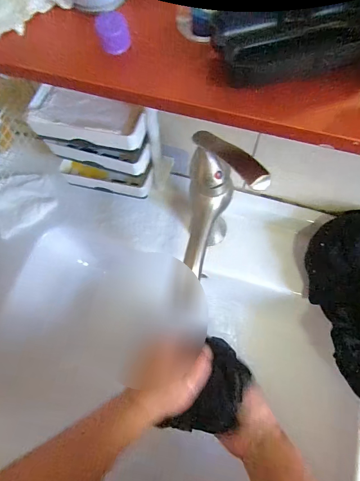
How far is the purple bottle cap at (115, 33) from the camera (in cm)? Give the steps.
Edge pixels: (113, 11), (113, 55)
True size ≈ 2.9 cm
Size in pixels = 55 − 11 = 44 px
Focal length ≈ 320 px
Distance = focal length × true size ÷ size in pixels = 320 × 2.9 ÷ 44 = 21.1 cm
